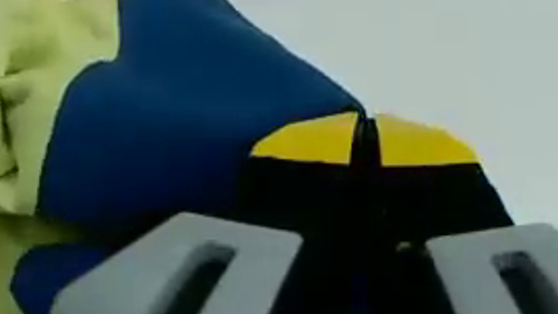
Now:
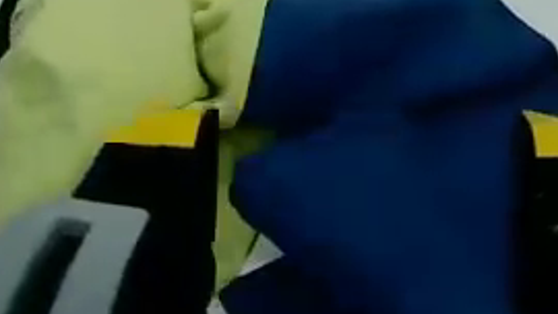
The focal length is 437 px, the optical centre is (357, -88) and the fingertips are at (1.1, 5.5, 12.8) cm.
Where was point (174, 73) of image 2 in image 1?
out of view
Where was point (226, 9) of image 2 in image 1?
[32, 80]
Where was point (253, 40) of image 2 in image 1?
[47, 127]
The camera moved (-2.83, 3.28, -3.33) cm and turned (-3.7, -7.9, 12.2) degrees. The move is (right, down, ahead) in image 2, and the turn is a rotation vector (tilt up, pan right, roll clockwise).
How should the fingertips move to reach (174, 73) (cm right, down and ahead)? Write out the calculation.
Match in image 1: out of view, so can't triangulate
Depth by eye ≈ 15.5 cm
Right of the camera ≈ -7.3 cm
Down from the camera ≈ 6.4 cm
From the fingertips = (right, down, depth) - fingertips = (-7.3, 6.4, 15.5) - (1.1, 5.5, 12.8) = (-8.4, 0.9, 2.7) cm
Between the fingers? no
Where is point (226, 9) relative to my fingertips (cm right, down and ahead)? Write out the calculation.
Match in image 1: (32, 80)
Lens distortion: too large to triangulate
Depth by eye ≈ 17.2 cm
Right of the camera ≈ -5.4 cm
Down from the camera ≈ 4.0 cm
From the fingertips = (right, down, depth) - fingertips = (-5.4, 4.0, 17.2) - (1.1, 5.5, 12.8) = (-6.5, -1.5, 4.4) cm
Between the fingers? no
